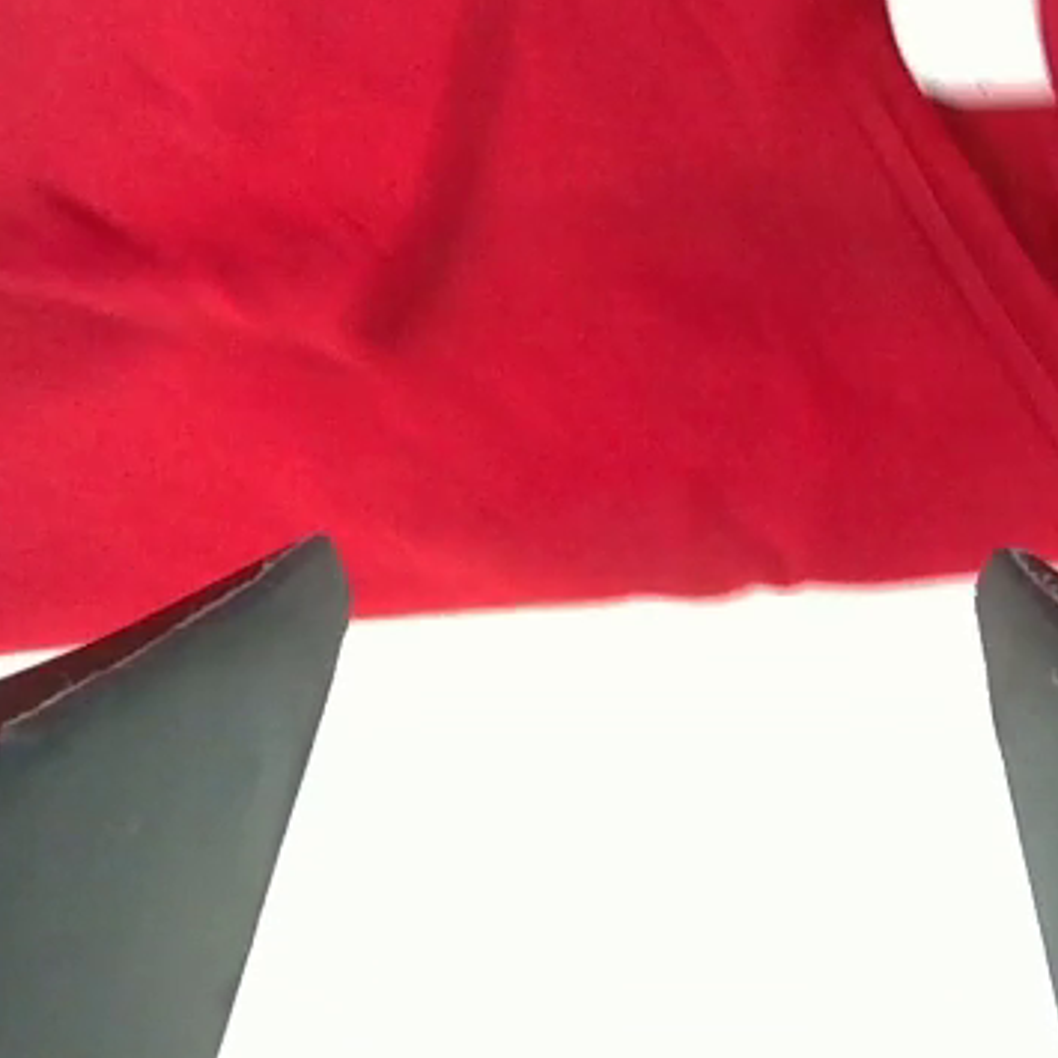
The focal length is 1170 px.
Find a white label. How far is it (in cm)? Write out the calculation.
Location: (961, 16)
Edges: (895, 34), (1039, 6)
Apparent size = sqrt((1039 - 895)**2 + (34 - 6)**2) = 147 px
True size ~ 2.7 cm
Distance from the camera = focal length * true size / apparent size = 1170 * 2.7 / 147 = 21.5 cm
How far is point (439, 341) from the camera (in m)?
0.268
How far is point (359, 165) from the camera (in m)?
0.258
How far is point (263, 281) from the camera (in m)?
0.272
